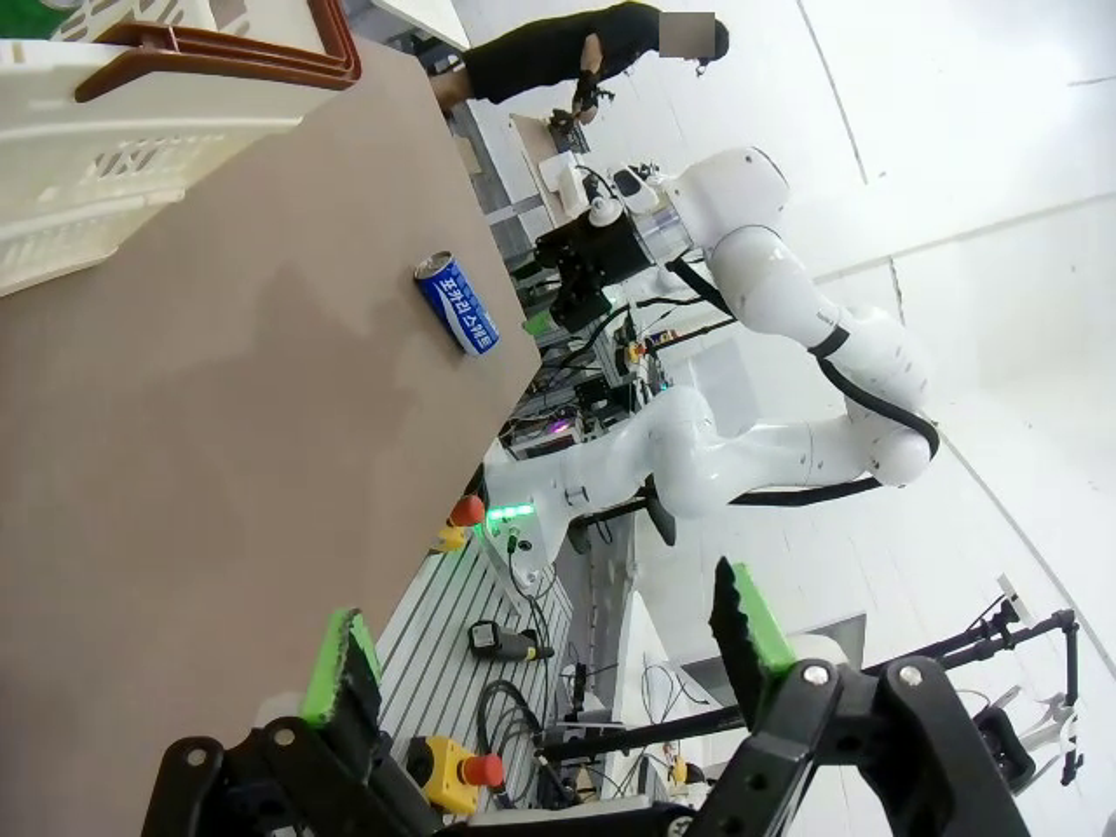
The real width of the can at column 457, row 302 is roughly 6 centimetres.
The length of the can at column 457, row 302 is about 14 centimetres.
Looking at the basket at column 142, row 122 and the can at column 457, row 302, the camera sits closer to the basket.
